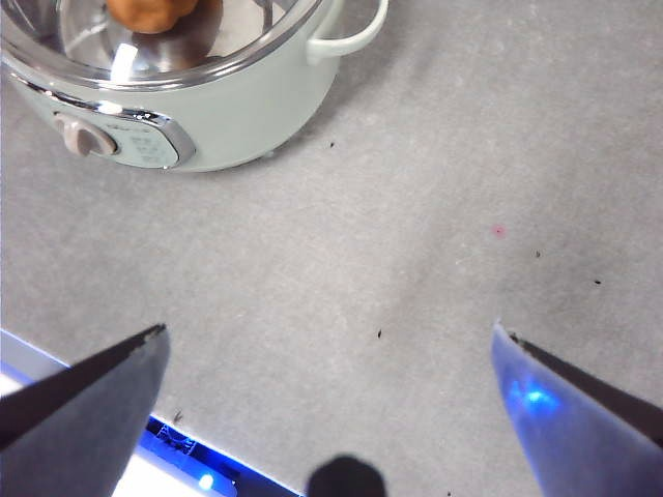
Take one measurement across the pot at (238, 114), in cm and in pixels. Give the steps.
True size ≈ 21.3 cm
Opposite edges: (16, 85), (330, 85)
Size in the image = 330 − 16 = 314 px
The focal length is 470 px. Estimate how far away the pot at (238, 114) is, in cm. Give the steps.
Distance = focal length × true size ÷ size in the image = 470 × 21.3 ÷ 314 = 31.9 cm
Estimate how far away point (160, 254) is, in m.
0.382
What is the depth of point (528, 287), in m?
0.391
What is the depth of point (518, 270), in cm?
39.4
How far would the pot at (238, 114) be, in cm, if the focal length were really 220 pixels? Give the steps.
Distance = focal length × true size ÷ size in the image = 220 × 21.3 ÷ 314 = 14.9 cm
